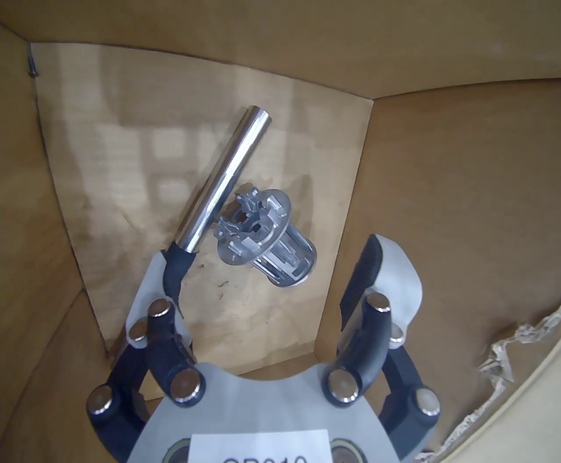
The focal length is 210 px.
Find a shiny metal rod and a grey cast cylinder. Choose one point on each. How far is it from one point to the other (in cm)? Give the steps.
Shiny metal rod: pixel (223, 180), depth ≈ 13.8 cm
Grey cast cylinder: pixel (267, 239), depth ≈ 13.1 cm
Gap across the image ≈ 4.8 cm
Depth gap = 13.8 - 13.1 = 0.7 cm
Total distance = √(gap across the image² + depth gap²) = √(4.8² + 0.7²) = 4.9 cm
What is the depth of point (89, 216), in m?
0.126
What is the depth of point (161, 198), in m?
0.140
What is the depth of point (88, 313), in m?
0.144
